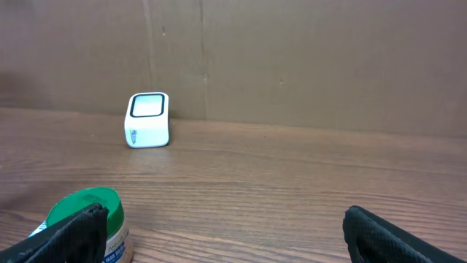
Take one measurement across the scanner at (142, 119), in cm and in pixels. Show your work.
Actual size ≈ 9.1 cm
Edges: (124, 120), (168, 119)
Apparent size = √((168 - 124)² + (120 - 119)²) = 44 px
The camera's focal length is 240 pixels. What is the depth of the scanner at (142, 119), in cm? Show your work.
Distance = focal length × actual size / apparent size = 240 × 9.1 / 44 = 49.6 cm
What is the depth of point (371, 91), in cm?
55.7
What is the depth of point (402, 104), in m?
0.557
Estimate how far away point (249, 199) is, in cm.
37.5
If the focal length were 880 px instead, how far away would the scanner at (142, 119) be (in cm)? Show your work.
Distance = focal length × actual size / apparent size = 880 × 9.1 / 44 = 182.0 cm
